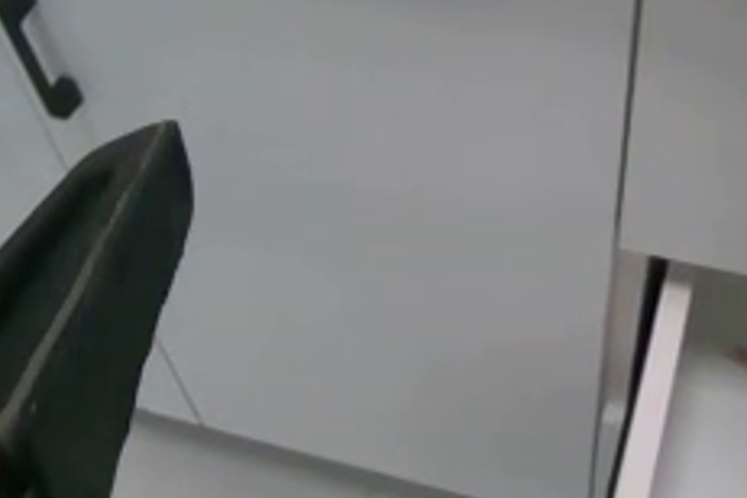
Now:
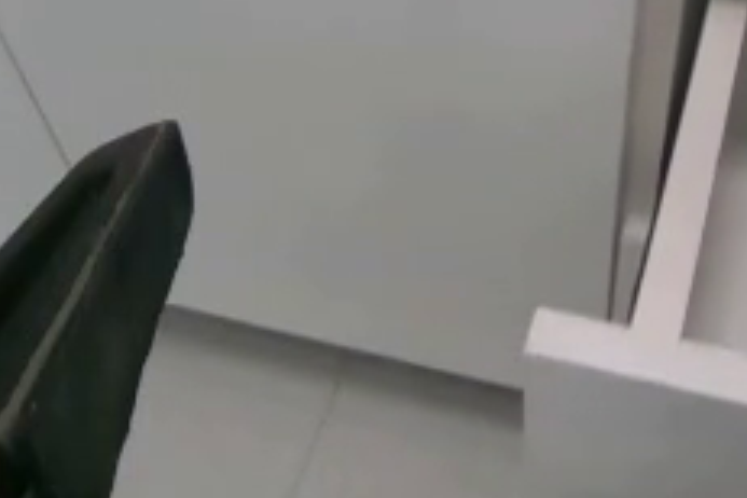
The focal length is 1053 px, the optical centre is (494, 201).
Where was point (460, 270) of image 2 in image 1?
[471, 428]
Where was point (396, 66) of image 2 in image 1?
[427, 306]
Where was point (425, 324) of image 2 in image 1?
[441, 460]
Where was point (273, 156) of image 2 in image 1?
[326, 349]
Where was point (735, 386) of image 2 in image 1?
out of view
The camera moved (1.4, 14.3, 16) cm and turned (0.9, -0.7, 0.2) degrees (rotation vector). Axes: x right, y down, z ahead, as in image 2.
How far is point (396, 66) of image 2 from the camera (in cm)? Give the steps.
Same point in image 1: (427, 306)
Lens distortion: small
With the camera's turn undone = (427, 306) rotated by (-0.9, 0.7, -0.2) degrees = (440, 323)
Shift in y = 323 − 66 = 257 px
Pixels from centre = 323 − 201 = 122 px
Depth = (focal length × move down − pixels from centre × move ahead) / shift = (1053 × 14.3 − 122 × 16) / 257 = (15057.9 − 1952) / 257 = 13105.9 / 257 = 51.0 cm
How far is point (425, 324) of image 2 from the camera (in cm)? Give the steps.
Same point in image 1: (441, 460)
Lens distortion: small
With the camera's turn undone = (441, 460) rotated by (-0.9, 0.7, -0.2) degrees = (455, 478)
Shift in y = 478 − 324 = 154 px
Pixels from centre = 478 − 201 = 277 px
Depth = (focal length × move down − pixels from centre × move ahead) / shift = (1053 × 14.3 − 277 × 16) / 154 = (15057.9 − 4432) / 154 = 10625.9 / 154 = 69.0 cm
